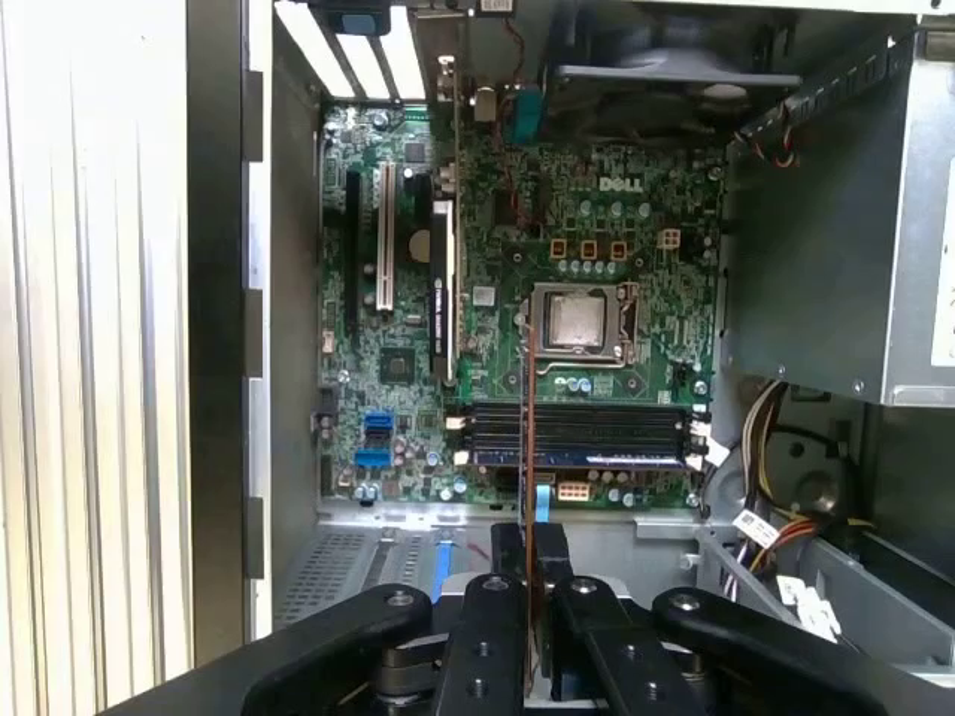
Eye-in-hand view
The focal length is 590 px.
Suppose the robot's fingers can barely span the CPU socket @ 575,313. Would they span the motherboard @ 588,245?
No
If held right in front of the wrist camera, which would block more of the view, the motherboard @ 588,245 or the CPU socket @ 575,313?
The motherboard
